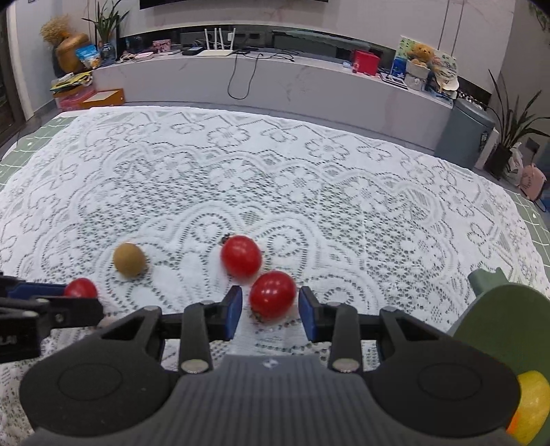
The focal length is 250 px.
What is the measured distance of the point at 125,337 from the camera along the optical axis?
0.072m

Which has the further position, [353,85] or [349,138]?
[353,85]

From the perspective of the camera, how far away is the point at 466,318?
0.094 metres

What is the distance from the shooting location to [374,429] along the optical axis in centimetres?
3.3

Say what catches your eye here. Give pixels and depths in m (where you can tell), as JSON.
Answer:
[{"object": "white lace cloth", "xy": [344, 206]}, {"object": "router", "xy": [218, 51], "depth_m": 1.247}, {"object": "plush toy", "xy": [421, 55], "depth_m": 1.036}, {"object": "long pale ledge", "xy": [309, 86], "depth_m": 1.227}]

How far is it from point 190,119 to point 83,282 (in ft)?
1.053

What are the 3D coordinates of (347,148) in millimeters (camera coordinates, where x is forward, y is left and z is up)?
(342, -108, 117)

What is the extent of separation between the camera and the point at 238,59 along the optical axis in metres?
1.181

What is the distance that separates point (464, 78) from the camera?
107.0 centimetres

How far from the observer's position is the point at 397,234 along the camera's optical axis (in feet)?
0.784

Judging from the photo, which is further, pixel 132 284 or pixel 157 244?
pixel 157 244

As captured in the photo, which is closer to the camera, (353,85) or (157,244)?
(157,244)

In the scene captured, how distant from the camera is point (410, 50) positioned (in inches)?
42.05

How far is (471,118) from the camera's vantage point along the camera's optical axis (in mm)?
875

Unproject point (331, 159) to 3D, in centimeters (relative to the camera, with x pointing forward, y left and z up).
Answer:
(31.7, -7.8, 9.3)

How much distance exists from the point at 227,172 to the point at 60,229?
20.4 cm

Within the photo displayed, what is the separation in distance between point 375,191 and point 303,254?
0.134 meters

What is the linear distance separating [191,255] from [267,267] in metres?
0.064
